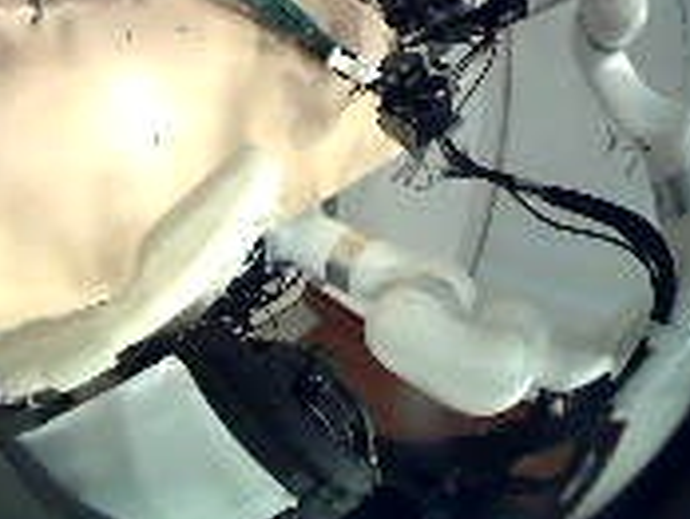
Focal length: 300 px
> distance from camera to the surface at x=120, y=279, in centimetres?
31.0cm
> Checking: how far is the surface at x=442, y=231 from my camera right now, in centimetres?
135.9cm
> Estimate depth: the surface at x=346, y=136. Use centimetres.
50.7cm
